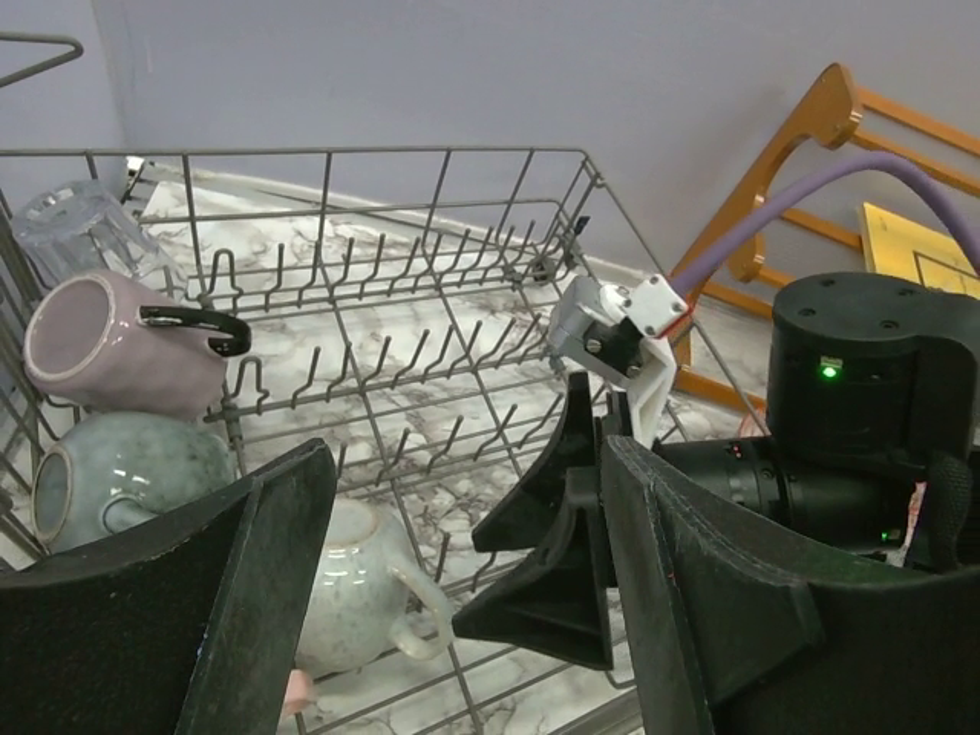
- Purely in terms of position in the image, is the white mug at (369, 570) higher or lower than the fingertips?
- lower
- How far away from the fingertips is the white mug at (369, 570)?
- about 234 millimeters
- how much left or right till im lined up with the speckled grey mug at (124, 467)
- left 191 millimeters
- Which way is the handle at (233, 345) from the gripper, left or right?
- left
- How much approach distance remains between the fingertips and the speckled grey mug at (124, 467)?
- about 87 millimeters
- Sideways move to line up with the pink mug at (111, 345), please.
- left 214 millimeters
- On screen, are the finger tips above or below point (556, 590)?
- above
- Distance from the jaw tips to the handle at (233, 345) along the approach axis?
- about 195 millimeters
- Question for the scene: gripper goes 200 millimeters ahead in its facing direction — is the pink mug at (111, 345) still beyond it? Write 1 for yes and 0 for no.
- 0
